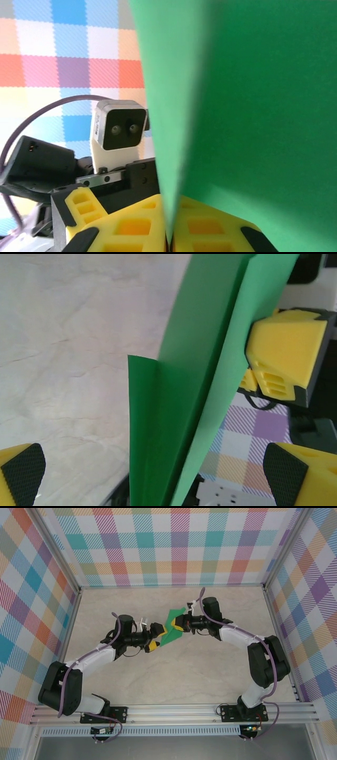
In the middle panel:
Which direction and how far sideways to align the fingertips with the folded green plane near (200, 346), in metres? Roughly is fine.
0.02 metres right

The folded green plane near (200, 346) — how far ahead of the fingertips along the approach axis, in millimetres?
23 millimetres

